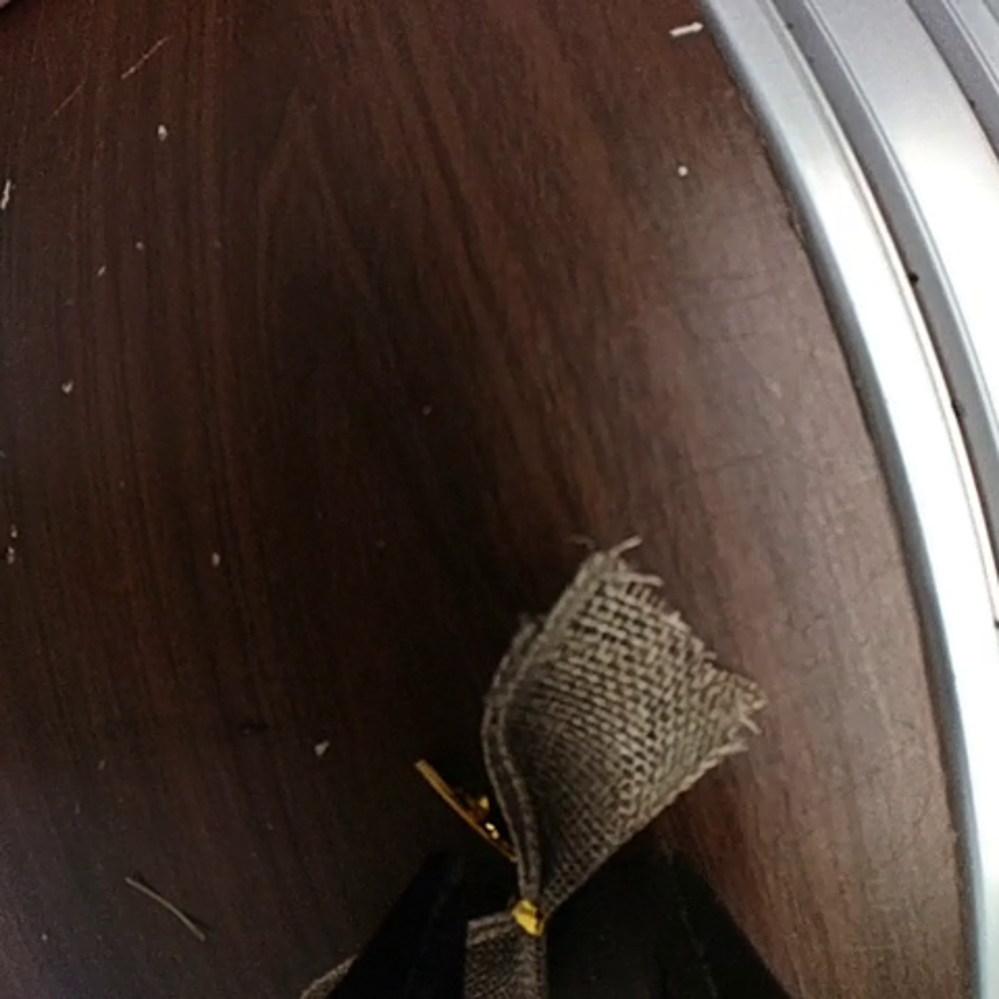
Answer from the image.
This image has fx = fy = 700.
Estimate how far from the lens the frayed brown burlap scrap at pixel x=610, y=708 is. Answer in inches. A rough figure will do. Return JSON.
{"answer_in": 4}
